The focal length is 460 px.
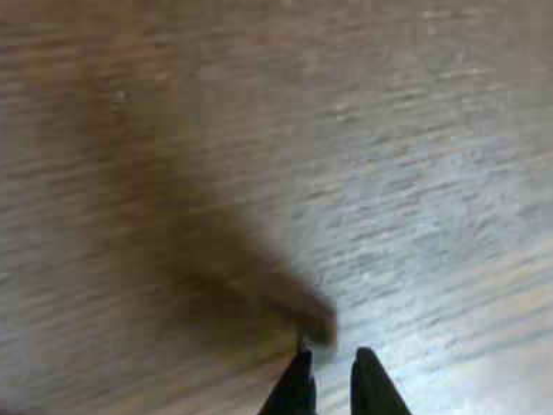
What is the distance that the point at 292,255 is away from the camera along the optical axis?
0.086m

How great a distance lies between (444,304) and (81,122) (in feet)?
0.274

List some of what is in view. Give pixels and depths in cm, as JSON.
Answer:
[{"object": "table", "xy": [536, 168], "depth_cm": 9.6}]

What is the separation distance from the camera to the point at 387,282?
0.315ft

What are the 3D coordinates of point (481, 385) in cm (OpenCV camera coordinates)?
(5.8, 5.1, 12.5)

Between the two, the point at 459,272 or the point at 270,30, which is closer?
the point at 270,30

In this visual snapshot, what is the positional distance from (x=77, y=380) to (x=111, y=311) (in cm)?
1.4

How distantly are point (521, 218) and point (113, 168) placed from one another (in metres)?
0.087

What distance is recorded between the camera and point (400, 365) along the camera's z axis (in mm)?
109

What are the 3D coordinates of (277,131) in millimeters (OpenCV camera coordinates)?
(0, -12, 75)

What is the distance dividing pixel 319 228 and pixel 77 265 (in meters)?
0.040

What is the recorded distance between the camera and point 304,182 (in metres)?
0.080

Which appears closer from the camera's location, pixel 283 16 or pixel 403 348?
pixel 283 16

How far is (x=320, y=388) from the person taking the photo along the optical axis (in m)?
0.103

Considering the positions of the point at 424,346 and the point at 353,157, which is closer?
the point at 353,157

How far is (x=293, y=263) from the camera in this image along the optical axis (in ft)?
0.283

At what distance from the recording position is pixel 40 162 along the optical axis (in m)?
0.067

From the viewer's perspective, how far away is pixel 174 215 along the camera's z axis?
0.076 metres
